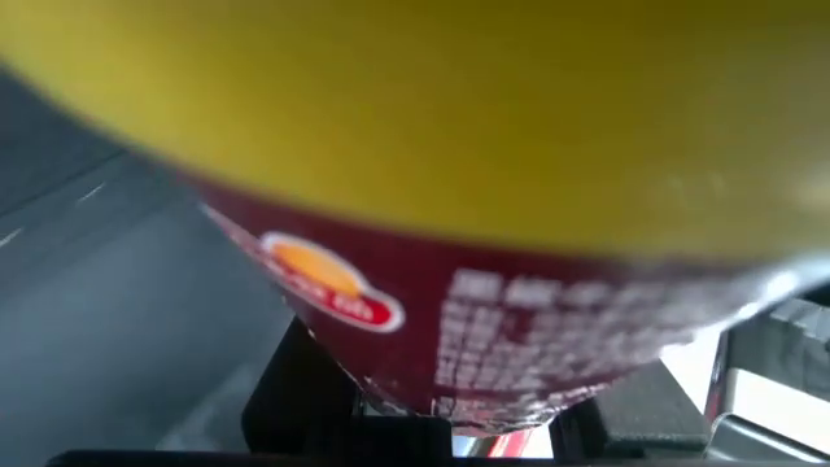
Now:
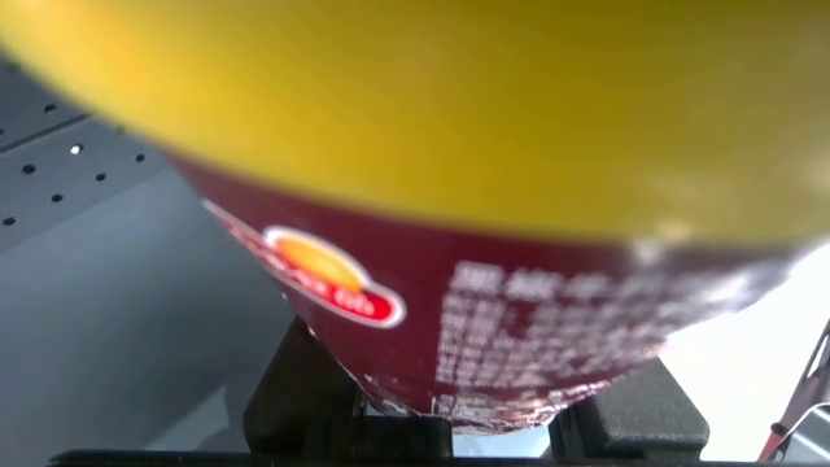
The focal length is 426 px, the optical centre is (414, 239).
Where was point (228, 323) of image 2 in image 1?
[108, 437]
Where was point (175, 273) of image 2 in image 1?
[47, 390]
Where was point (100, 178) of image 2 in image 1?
out of view
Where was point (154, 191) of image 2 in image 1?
[28, 300]
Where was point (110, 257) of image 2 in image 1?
out of view
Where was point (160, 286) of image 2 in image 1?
[27, 408]
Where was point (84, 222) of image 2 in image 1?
out of view
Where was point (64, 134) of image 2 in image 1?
out of view
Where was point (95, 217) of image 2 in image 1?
out of view
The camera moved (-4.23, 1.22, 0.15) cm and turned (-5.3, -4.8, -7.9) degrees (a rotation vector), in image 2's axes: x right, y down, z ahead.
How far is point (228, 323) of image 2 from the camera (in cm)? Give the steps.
In image 1: (108, 437)
Lens distortion: small
With the camera's turn undone = (108, 437) rotated by (5.3, 4.8, 7.9) degrees = (148, 345)
Disparity in x = 148 - 228 = -80 px
Pixels from centre = 148 - 414 = -266 px
Depth = (focal length * move right - pixels from centre * move ahead) / disparity = (426 * (-4.23) - (-266) * 0.15) / (-80) = (-1801.98 - (-39.9)) / (-80) = -1762.08 / (-80) = 22.0 cm
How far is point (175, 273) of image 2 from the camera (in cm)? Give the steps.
In image 1: (47, 390)
Lens distortion: small
With the camera's turn undone = (47, 390) rotated by (5.3, 4.8, 7.9) degrees = (99, 294)
Disparity in x = 99 - 175 = -76 px
Pixels from centre = 99 - 414 = -315 px
Depth = (focal length * move right - pixels from centre * move ahead) / disparity = (426 * (-4.23) - (-315) * 0.15) / (-76) = (-1801.98 - (-47.25)) / (-76) = -1754.73 / (-76) = 23.1 cm
